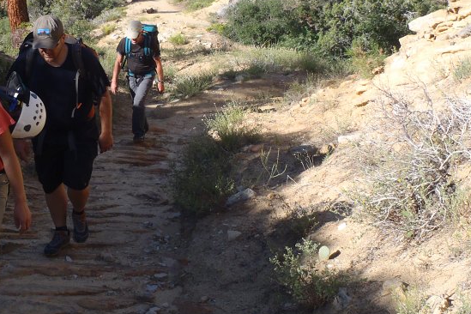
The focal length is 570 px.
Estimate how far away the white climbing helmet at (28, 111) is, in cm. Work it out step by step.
Edge pixels: (21, 88), (21, 139)
Real size ≈ 27.8 cm
Apparent size = 139 - 88 = 51 px
Depth = focal length · real size / apparent size = 570 · 27.8 / 51 = 310.7 cm
